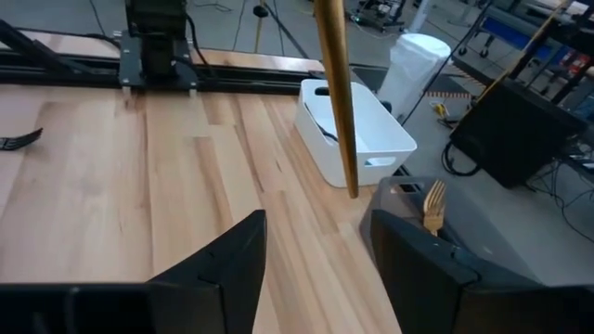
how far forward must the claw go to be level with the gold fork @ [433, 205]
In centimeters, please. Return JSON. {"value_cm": 27.3}
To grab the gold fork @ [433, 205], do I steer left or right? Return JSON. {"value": "right"}
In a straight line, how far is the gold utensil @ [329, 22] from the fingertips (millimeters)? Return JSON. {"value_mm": 64}
